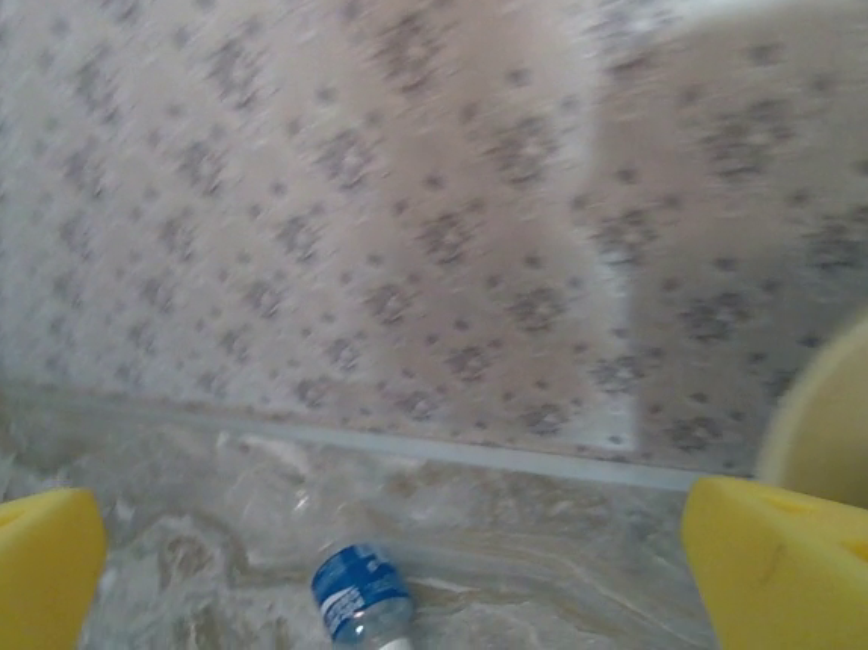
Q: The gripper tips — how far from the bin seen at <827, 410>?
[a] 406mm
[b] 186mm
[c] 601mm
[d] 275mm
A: b
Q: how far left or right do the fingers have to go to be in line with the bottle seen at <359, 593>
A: Left by 19mm
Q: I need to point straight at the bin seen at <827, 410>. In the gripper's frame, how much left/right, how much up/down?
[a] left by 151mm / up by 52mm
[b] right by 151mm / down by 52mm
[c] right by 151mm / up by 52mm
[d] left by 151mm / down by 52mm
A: b
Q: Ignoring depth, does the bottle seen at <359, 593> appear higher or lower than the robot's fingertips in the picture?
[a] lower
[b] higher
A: a
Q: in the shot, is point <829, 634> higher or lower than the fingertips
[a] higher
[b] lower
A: b
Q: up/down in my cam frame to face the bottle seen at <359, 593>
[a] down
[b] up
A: a
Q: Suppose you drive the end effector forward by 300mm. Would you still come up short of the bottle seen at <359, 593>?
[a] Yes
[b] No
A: b
